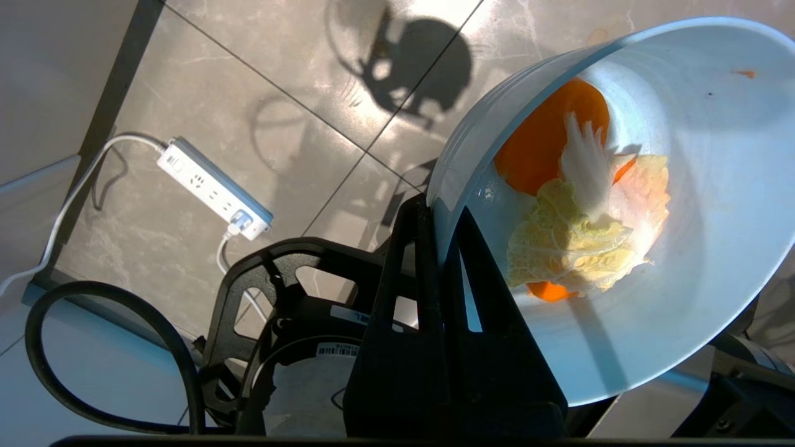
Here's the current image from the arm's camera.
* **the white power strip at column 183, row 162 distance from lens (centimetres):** 67.7
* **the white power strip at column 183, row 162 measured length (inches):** 8.3
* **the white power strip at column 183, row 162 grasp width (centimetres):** 6.1
